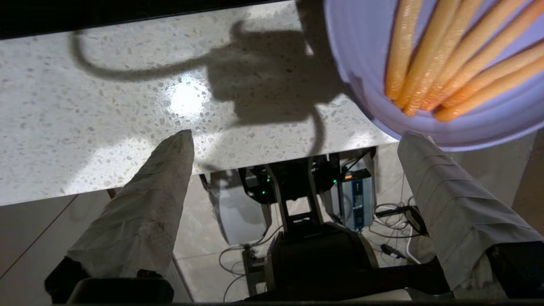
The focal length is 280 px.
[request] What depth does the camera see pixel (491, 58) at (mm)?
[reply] 165
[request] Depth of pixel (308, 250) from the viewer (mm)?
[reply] 469
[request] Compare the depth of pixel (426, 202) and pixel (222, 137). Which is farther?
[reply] pixel (222, 137)
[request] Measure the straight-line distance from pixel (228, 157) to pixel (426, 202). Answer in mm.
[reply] 129
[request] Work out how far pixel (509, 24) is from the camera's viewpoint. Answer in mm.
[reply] 157
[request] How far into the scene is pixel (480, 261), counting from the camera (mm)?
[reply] 75
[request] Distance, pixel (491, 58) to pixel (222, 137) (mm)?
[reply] 174
